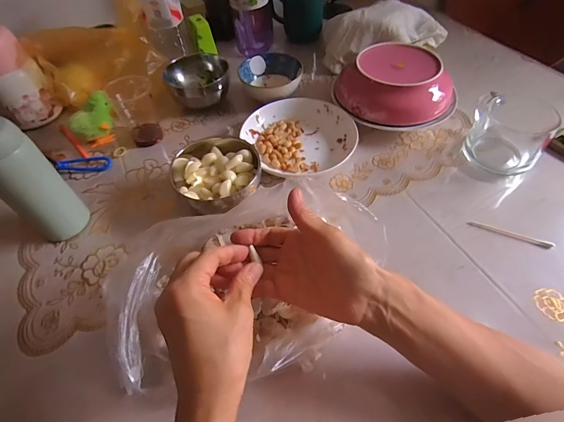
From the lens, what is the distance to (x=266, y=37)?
715 millimetres

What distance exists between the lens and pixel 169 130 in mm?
579

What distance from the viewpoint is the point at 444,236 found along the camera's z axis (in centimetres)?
41.7

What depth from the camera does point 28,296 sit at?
1.286ft

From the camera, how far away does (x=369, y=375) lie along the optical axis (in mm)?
332

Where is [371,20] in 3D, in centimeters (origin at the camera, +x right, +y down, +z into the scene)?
(16.3, -34.7, 60.3)

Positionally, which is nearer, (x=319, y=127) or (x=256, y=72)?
(x=319, y=127)

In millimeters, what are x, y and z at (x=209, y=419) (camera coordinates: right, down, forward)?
(-45, 129, 200)

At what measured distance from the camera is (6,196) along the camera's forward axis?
0.37 metres

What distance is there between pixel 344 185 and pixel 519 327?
0.853 feet

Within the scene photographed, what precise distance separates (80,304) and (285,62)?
514mm

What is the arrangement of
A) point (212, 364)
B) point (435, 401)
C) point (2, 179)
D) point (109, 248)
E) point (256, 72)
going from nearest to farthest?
1. point (212, 364)
2. point (435, 401)
3. point (2, 179)
4. point (109, 248)
5. point (256, 72)

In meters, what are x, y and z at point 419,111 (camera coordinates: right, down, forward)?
(0.220, -0.160, 0.531)

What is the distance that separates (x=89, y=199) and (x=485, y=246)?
1.790 feet

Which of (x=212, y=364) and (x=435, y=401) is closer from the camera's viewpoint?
(x=212, y=364)

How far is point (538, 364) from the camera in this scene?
0.27 m

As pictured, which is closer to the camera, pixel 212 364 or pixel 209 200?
pixel 212 364

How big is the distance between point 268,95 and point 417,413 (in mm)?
485

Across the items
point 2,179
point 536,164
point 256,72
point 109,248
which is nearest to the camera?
point 2,179

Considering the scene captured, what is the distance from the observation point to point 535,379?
257mm

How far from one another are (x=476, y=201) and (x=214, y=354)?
0.41 m

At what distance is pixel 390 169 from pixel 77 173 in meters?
0.49

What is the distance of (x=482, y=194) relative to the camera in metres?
0.46
